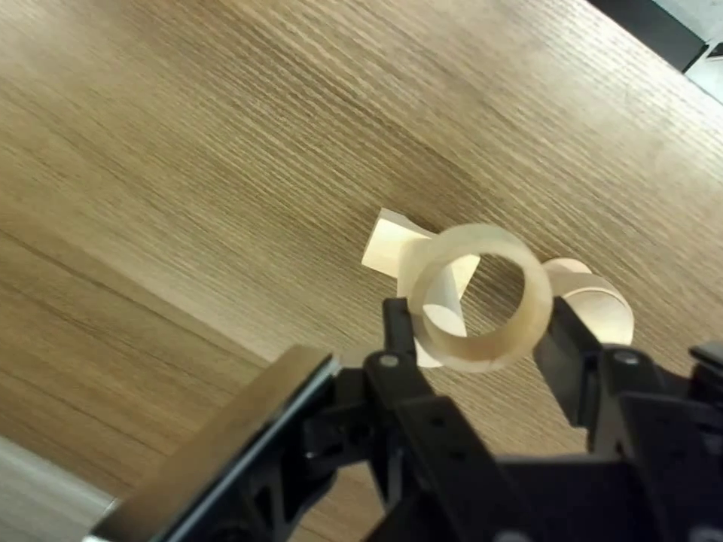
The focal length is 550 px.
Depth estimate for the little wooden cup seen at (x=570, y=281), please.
290 mm
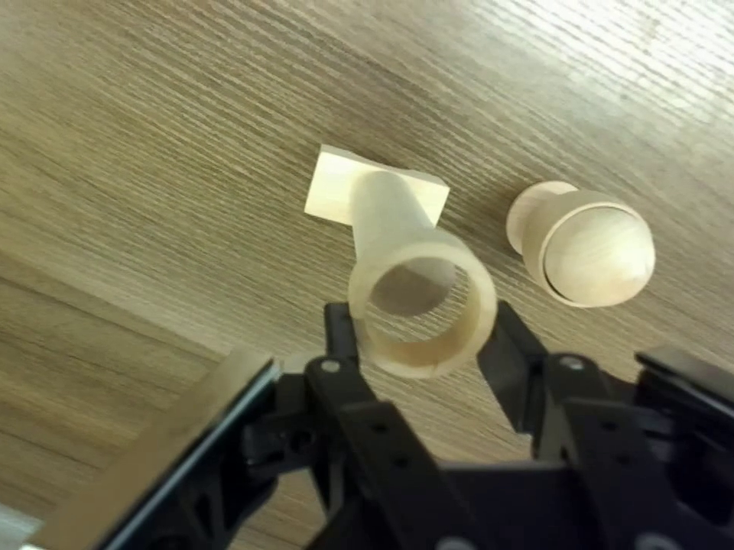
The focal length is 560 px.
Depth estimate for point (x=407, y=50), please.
264 mm
